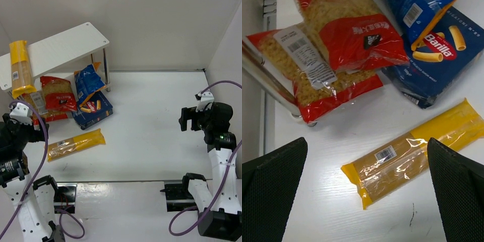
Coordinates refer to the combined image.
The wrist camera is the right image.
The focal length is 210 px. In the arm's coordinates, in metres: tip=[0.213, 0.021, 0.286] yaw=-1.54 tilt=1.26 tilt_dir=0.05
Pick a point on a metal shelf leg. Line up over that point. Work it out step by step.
Metal shelf leg: pixel (248, 68)
Spot straight below the gripper: (381, 177)
Gap right in the picture: about -0.154 m
Gap up in the picture: about 0.108 m
Picture right, in the arm's axes = (cos(yaw), sin(yaw)) = (cos(-1.54), sin(-1.54)) = (0.031, -1.000)
Picture up, in the arm's axes = (-sin(yaw), cos(yaw)) = (1.000, 0.031)
Move = gap right * picture right + gap up * picture up = -0.154 * (0.031, -1.000) + 0.108 * (1.000, 0.031) = (0.103, 0.157) m
New position = tip + move = (0.213, 0.021) + (0.103, 0.157) = (0.316, 0.178) m
Distance to move = sqrt(0.103^2 + 0.157^2) = 0.188 m
Lined up already (within 0.02 m)? 0.188 >= 0.02, so no
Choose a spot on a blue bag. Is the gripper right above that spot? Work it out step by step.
Blue bag: pixel (427, 5)
Spot straight below the gripper: (381, 177)
Gap right in the picture: about 0.089 m
Gap up in the picture: about 0.282 m
Picture right, in the arm's axes = (cos(yaw), sin(yaw)) = (cos(-1.54), sin(-1.54)) = (0.031, -1.000)
Picture up, in the arm's axes = (-sin(yaw), cos(yaw)) = (1.000, 0.031)
Move = gap right * picture right + gap up * picture up = 0.089 * (0.031, -1.000) + 0.282 * (1.000, 0.031) = (0.285, -0.080) m
New position = tip + move = (0.213, 0.021) + (0.285, -0.080) = (0.498, -0.059) m
Distance to move = sqrt(0.285^2 + (-0.080)^2) = 0.296 m
Lined up (within 0.02 m)? 0.296 >= 0.02, so no
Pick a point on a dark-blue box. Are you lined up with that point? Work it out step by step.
Dark-blue box: pixel (442, 58)
Spot straight below the gripper: (381, 177)
Gap right in the picture: about 0.127 m
Gap up in the picture: about 0.224 m
Picture right, in the arm's axes = (cos(yaw), sin(yaw)) = (cos(-1.54), sin(-1.54)) = (0.031, -1.000)
Picture up, in the arm's axes = (-sin(yaw), cos(yaw)) = (1.000, 0.031)
Move = gap right * picture right + gap up * picture up = 0.127 * (0.031, -1.000) + 0.224 * (1.000, 0.031) = (0.228, -0.120) m
New position = tip + move = (0.213, 0.021) + (0.228, -0.120) = (0.441, -0.099) m
Distance to move = sqrt(0.228^2 + (-0.120)^2) = 0.258 m
Lined up (within 0.02 m)? 0.258 >= 0.02, so no
